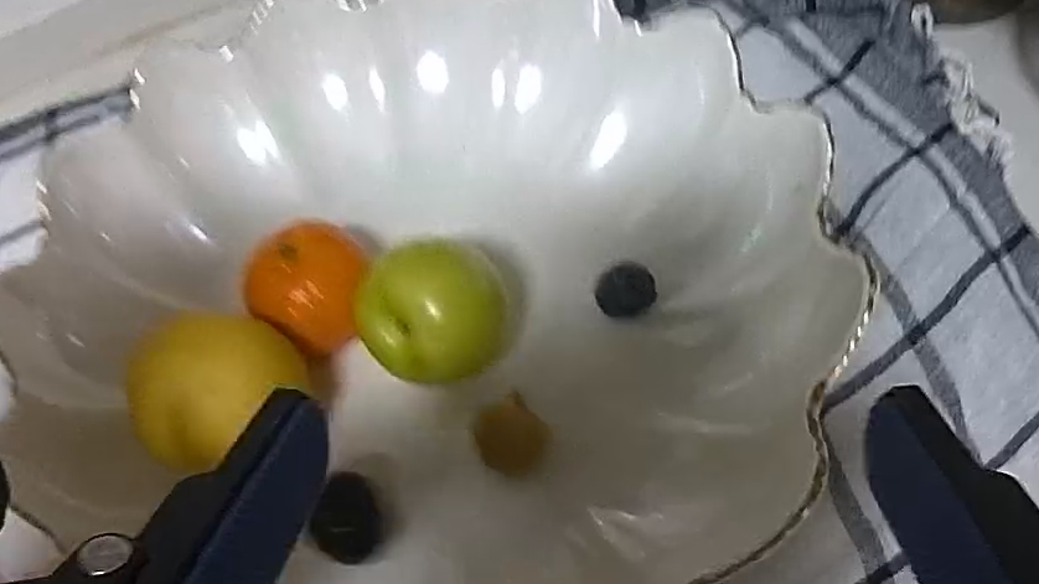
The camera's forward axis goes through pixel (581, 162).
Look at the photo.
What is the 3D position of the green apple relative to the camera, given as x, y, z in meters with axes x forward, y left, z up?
0.222, 0.049, -0.035
